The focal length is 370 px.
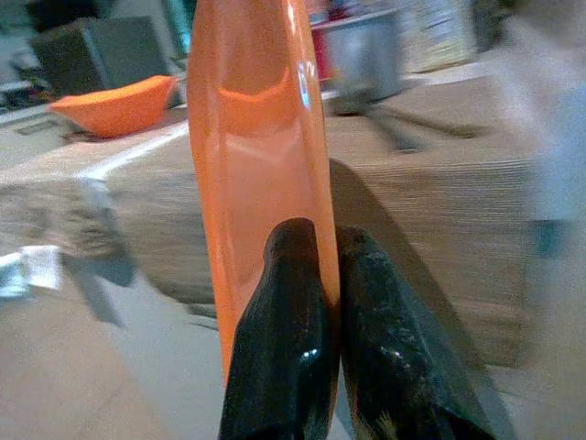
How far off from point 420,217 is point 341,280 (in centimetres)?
15.6

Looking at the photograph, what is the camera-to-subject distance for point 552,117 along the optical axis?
0.644ft

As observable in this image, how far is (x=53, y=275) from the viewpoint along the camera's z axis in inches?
16.93

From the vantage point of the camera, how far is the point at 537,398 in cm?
25.3

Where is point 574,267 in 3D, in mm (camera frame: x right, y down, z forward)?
(149, 27, 195)

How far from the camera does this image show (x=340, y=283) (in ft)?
0.233

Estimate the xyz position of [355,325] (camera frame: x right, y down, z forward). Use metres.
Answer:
(0.010, 0.018, 0.062)

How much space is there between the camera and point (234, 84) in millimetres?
174

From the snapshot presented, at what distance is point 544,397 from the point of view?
0.250 m

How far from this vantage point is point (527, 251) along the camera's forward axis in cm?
19.7

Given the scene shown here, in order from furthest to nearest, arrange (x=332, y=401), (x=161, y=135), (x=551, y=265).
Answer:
(x=161, y=135) → (x=551, y=265) → (x=332, y=401)

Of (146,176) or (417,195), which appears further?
(146,176)

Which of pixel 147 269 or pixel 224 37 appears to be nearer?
pixel 224 37

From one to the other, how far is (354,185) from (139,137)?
325 millimetres

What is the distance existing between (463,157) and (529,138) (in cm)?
3.6

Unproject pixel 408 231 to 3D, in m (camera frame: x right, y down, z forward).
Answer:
(0.069, 0.010, 0.221)

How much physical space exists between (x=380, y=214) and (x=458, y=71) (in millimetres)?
307

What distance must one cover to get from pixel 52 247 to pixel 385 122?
1.276ft

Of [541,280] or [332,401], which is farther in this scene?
[541,280]

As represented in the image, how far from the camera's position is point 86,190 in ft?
1.117

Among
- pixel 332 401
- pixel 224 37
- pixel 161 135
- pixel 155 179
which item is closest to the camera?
pixel 332 401

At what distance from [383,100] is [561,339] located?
24.2 cm

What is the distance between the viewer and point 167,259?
1.089ft
